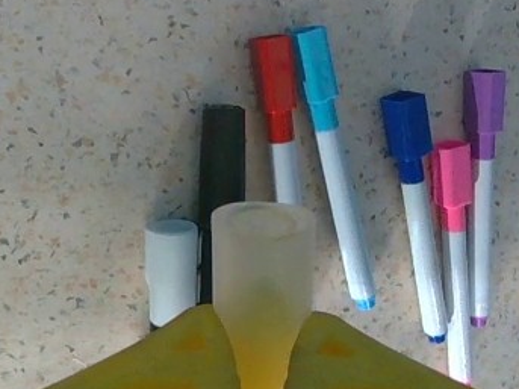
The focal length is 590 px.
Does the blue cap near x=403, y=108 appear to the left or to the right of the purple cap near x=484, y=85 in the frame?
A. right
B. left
B.
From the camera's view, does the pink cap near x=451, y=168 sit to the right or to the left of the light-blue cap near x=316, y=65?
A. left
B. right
B.
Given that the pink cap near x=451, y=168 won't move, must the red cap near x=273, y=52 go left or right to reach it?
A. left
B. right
B.
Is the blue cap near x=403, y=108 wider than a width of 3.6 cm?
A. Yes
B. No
B.
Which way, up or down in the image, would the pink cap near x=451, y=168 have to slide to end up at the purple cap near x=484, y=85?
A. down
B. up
B.
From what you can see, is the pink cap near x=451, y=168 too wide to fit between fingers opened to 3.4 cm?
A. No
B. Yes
A.
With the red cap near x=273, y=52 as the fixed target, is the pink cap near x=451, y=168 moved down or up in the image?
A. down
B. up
B.
